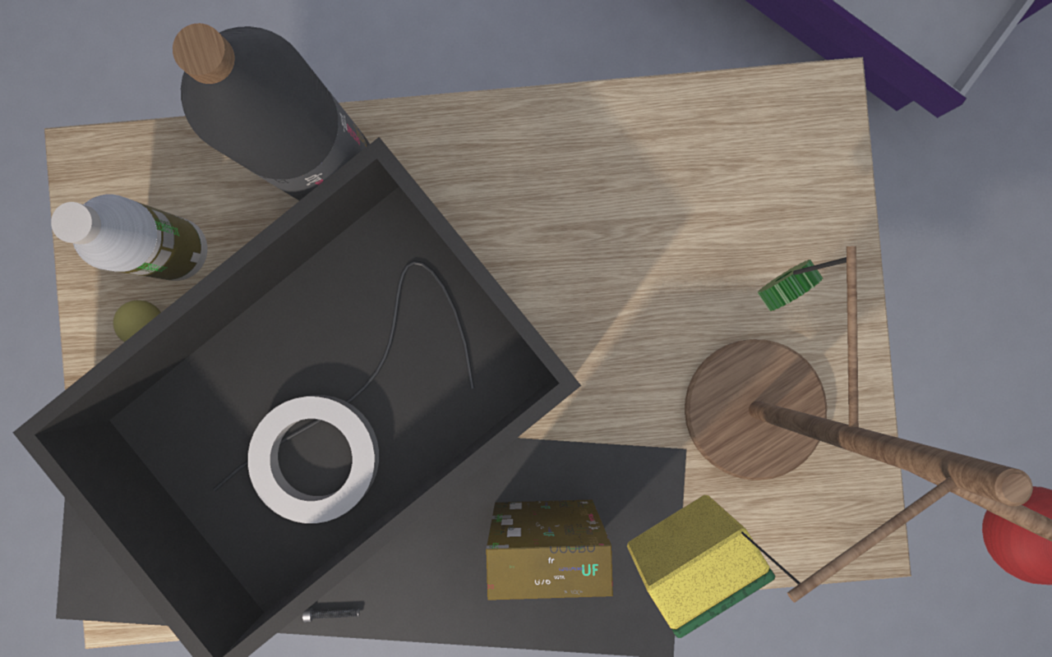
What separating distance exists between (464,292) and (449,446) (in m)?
0.147

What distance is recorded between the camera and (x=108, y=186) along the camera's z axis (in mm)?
772

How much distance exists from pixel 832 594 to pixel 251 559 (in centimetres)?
122.8

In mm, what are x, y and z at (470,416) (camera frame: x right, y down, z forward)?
(-53, 84, 766)

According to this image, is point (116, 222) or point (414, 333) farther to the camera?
point (414, 333)

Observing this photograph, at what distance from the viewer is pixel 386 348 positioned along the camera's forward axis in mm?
762

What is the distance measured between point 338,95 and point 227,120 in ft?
3.769

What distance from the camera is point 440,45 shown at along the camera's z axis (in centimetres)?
159.5

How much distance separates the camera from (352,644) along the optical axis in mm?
1579

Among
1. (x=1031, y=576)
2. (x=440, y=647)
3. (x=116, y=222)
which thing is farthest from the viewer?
(x=440, y=647)

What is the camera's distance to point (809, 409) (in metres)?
0.755

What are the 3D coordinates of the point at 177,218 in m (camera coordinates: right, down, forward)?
(-0.316, -0.100, 0.729)

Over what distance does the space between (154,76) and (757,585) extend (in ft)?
5.093

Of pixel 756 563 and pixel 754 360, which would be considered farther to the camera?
pixel 754 360

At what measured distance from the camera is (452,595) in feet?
2.513

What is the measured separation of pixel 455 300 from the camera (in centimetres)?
76.7

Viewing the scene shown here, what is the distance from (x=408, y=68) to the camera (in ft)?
5.232

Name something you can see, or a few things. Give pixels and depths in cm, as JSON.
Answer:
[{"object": "ball", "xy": [133, 318], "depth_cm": 72.8}, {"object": "sponge", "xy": [698, 564], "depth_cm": 49.7}]
